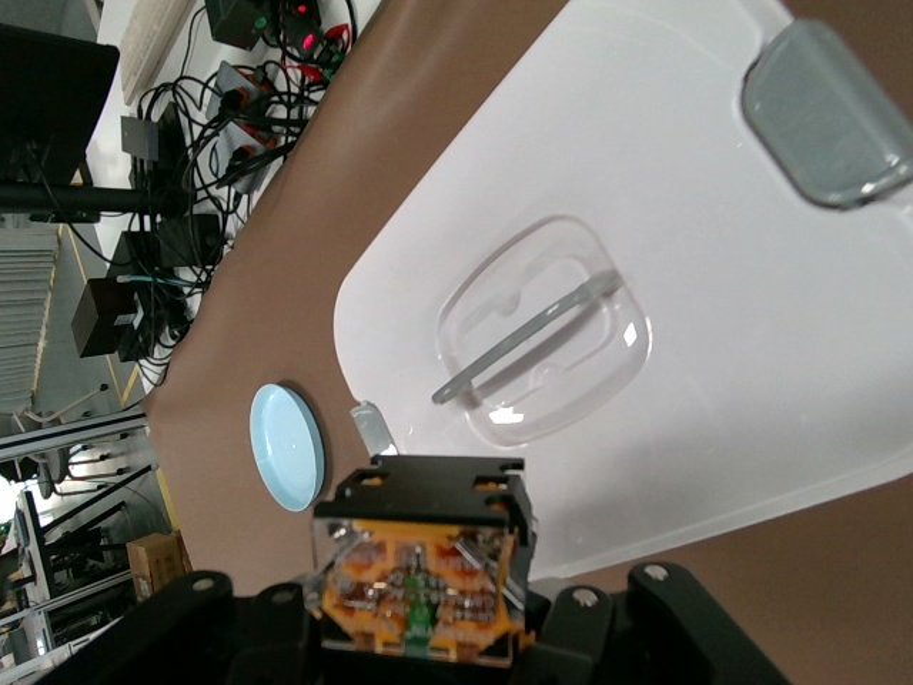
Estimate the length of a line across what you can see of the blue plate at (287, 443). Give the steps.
Physical size ≈ 18.0 cm
Opposite edges: (272, 385), (303, 508)
Apparent size = √((303 − 272)² + (508 − 385)²) = 127 px
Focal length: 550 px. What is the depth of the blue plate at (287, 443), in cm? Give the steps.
Distance from the camera = focal length × physical size ÷ apparent size = 550 × 18.0 ÷ 127 = 78.0 cm
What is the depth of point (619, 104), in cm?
23.6
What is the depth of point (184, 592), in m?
0.101
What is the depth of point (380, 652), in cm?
9.2
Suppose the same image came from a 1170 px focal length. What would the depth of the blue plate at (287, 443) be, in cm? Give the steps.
Distance from the camera = focal length × physical size ÷ apparent size = 1170 × 18.0 ÷ 127 = 165.8 cm
